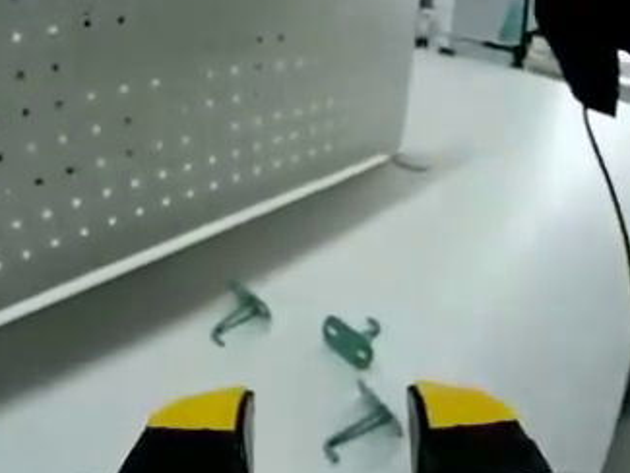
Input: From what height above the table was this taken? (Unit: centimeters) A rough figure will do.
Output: About 22 cm.
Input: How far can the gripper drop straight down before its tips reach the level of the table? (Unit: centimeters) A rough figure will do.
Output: About 11 cm.
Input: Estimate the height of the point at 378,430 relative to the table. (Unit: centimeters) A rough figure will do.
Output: About 0 cm.
